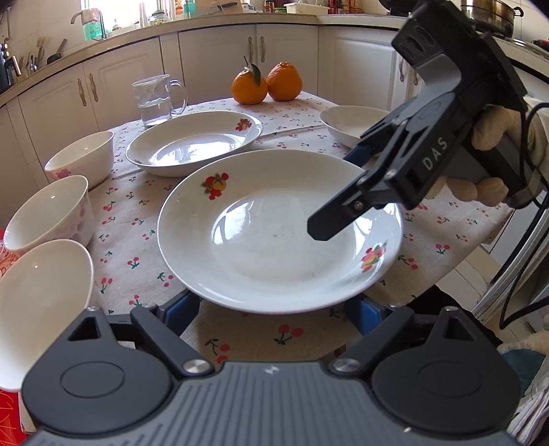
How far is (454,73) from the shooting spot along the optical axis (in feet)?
0.357

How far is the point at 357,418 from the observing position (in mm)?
41

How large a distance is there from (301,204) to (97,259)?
0.189 metres

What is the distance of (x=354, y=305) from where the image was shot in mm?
118

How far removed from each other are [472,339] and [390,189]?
0.246 feet

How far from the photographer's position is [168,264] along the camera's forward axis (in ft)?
0.455

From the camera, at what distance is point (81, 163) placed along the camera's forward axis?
234 millimetres

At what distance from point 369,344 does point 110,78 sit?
1.279 metres

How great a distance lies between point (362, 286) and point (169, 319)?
94mm

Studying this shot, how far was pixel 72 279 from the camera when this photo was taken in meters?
0.130

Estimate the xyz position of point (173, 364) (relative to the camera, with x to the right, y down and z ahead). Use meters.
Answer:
(-0.027, 0.037, 0.060)

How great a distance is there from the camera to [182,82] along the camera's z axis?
1.004 meters

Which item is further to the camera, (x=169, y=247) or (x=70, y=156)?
(x=70, y=156)

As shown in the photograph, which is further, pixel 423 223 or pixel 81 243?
pixel 423 223

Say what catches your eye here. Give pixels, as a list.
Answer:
- glass mug (156, 99)

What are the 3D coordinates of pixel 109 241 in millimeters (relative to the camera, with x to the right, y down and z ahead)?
(-152, 10, 205)

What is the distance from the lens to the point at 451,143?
10.2cm

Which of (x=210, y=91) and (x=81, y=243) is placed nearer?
(x=81, y=243)
